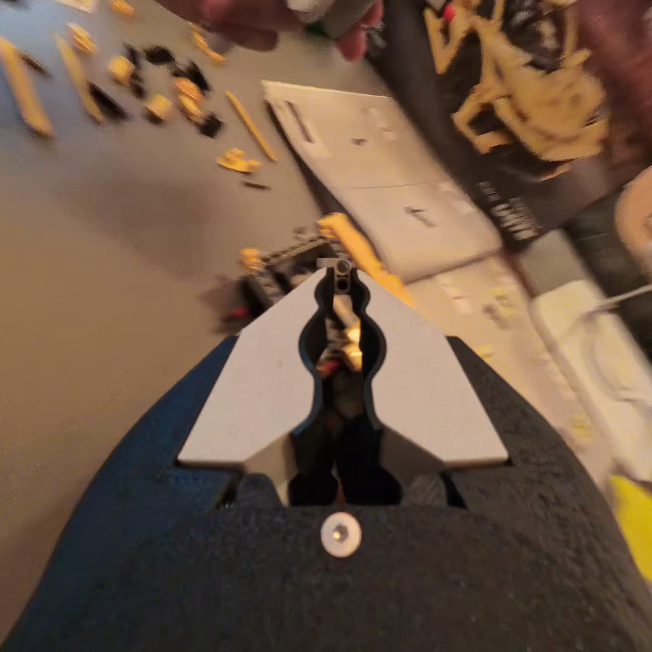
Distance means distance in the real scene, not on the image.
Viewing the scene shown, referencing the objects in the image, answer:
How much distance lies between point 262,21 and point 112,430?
0.247m

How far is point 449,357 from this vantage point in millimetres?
86

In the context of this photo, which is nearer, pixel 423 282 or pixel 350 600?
pixel 350 600

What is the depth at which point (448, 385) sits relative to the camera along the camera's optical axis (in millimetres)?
79

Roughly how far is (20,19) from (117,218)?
0.644ft

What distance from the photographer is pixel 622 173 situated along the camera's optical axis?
0.302 m

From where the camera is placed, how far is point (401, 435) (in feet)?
0.224

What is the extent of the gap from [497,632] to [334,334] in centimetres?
18.1

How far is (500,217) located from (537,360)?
187 mm

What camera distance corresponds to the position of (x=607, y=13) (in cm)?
26.7

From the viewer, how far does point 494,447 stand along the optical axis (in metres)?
0.065

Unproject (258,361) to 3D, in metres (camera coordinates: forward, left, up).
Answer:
(0.089, 0.017, -0.009)

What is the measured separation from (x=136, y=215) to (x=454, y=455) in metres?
0.256

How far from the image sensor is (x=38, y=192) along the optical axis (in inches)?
8.60

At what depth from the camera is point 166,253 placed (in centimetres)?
23.6

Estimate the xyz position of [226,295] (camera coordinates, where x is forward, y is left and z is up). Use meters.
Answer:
(0.241, 0.070, 0.023)

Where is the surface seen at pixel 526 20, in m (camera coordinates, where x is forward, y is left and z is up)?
(0.309, -0.207, 0.316)

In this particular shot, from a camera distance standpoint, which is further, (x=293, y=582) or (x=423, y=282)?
(x=423, y=282)

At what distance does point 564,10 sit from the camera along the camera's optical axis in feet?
0.936

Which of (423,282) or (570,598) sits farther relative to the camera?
(423,282)

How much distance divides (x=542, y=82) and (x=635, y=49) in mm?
75
